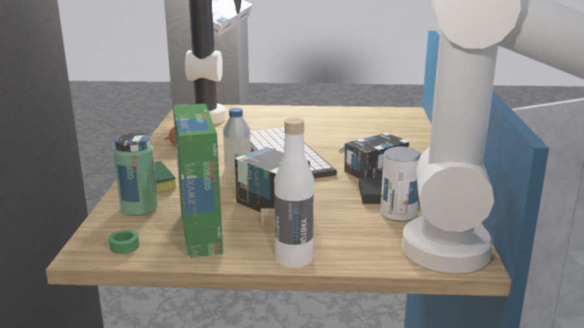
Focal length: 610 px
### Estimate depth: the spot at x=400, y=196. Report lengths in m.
approximately 1.077 metres

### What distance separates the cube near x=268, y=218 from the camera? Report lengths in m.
approximately 1.070 metres

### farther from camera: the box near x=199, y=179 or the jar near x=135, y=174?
the jar

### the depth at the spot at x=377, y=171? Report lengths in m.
approximately 1.272 metres

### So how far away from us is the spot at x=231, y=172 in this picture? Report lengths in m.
approximately 1.301 metres

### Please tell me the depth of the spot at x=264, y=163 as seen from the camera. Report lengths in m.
approximately 1.119 metres

